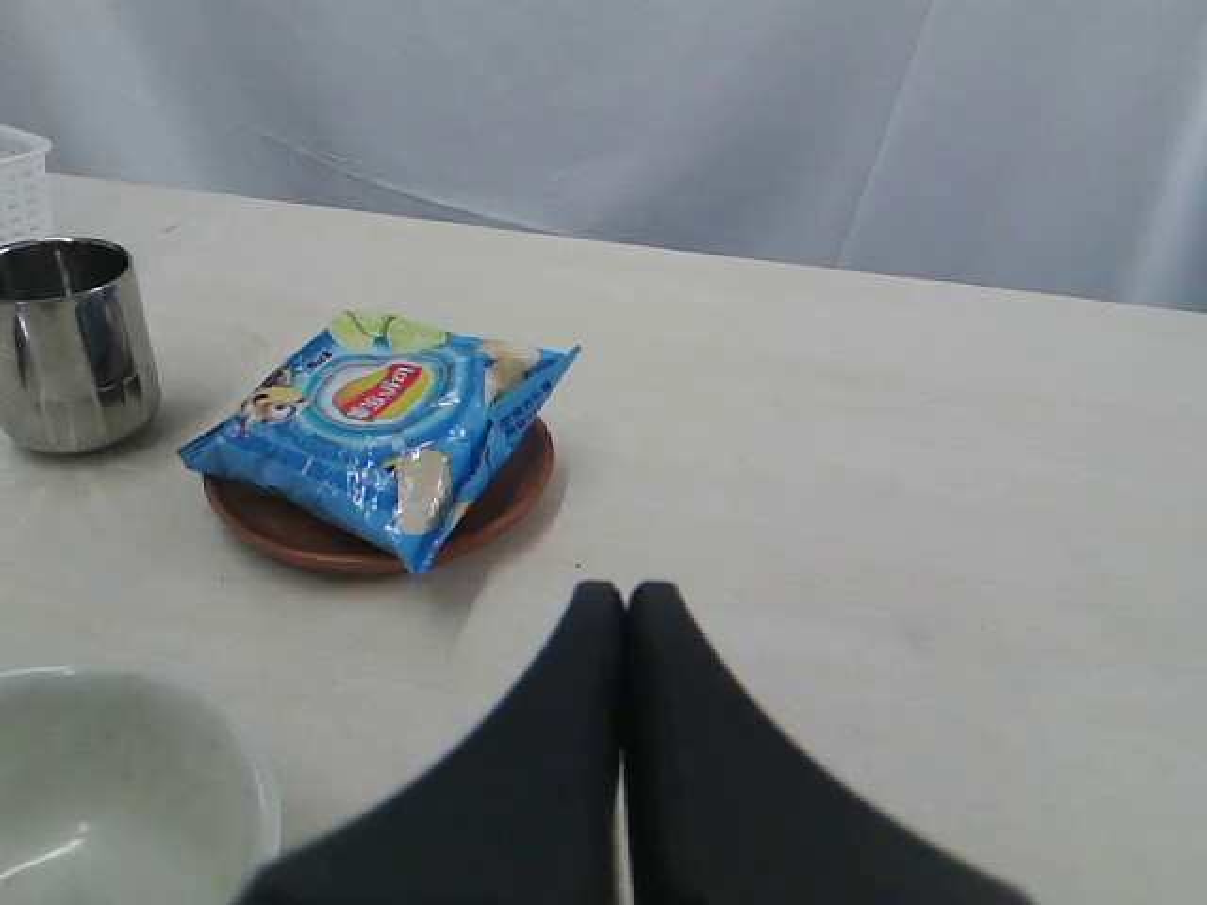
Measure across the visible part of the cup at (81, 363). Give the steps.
Real span ≈ 10.4 cm
Edges: (81, 238), (81, 453)
Span in the image = 453 - 238 = 215 px
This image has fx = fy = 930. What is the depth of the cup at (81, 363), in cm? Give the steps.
Distance from the camera = focal length × real span / span in the image = 930 × 10.4 / 215 = 45.0 cm
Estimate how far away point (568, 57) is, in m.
0.849
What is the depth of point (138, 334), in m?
0.441
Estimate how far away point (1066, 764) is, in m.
0.336
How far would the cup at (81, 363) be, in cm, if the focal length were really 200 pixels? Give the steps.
Distance from the camera = focal length × real span / span in the image = 200 × 10.4 / 215 = 9.7 cm
